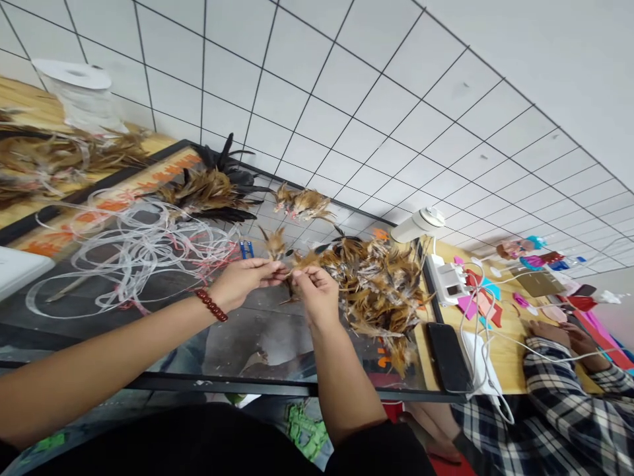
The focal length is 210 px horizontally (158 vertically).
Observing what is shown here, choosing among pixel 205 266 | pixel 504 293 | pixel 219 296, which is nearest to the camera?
pixel 219 296

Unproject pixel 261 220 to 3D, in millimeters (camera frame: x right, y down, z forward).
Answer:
(-214, -89, 842)

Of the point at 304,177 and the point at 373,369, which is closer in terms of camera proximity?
the point at 373,369

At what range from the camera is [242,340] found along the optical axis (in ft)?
3.25

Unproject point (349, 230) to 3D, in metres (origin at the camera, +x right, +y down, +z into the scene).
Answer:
(0.129, -0.036, 0.815)

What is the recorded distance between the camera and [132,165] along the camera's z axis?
43.6 centimetres

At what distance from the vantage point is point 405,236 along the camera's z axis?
2.141ft

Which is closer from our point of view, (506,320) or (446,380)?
(446,380)

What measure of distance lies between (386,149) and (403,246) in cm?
39.0

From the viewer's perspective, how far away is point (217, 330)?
100.6 centimetres

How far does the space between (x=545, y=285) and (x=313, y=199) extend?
3.686ft

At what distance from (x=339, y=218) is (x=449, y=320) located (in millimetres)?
522

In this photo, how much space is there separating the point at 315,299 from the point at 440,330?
377 millimetres

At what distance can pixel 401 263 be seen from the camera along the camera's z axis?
0.43 meters

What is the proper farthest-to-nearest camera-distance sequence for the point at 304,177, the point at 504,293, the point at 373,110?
the point at 504,293, the point at 304,177, the point at 373,110

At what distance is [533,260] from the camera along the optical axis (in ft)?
2.42

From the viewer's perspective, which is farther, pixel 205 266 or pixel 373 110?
pixel 373 110

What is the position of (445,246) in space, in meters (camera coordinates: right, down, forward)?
(0.553, 0.047, 0.854)

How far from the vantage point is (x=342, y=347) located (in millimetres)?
292

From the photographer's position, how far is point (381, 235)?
0.65m

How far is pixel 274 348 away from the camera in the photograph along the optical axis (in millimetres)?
977

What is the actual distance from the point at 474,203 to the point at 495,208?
0.284ft

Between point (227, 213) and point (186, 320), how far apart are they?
0.794ft
